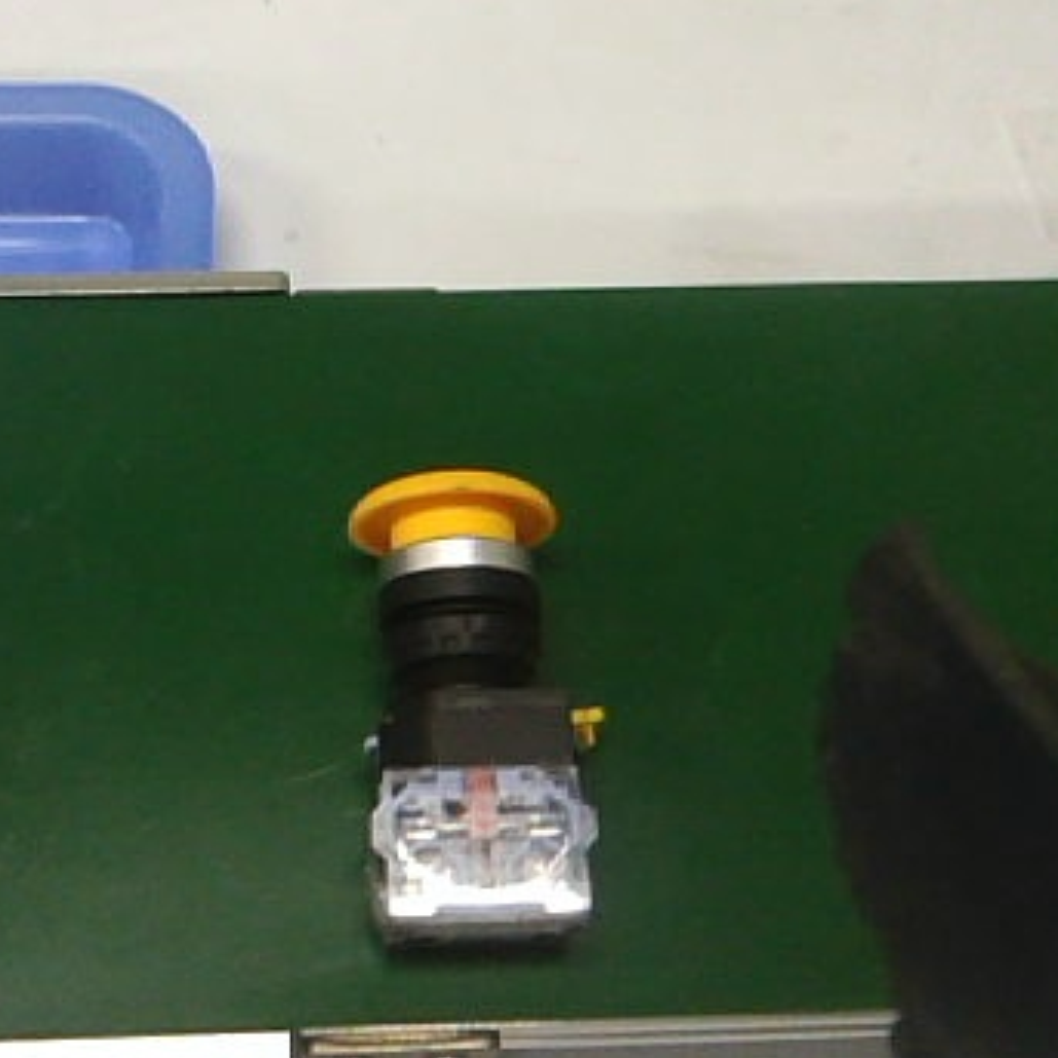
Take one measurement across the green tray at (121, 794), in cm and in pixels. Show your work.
Actual size: about 14.8 cm
Edges: (584, 291), (584, 1041)
Size in the image = 1041 - 291 = 750 px
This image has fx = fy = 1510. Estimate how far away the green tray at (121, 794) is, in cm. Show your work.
Distance = focal length * actual size / size in the image = 1510 * 14.8 / 750 = 29.8 cm
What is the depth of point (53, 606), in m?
0.292
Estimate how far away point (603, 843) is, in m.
0.269
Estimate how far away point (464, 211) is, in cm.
43.1
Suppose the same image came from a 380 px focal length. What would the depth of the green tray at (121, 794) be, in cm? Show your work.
Distance = focal length * actual size / size in the image = 380 * 14.8 / 750 = 7.5 cm
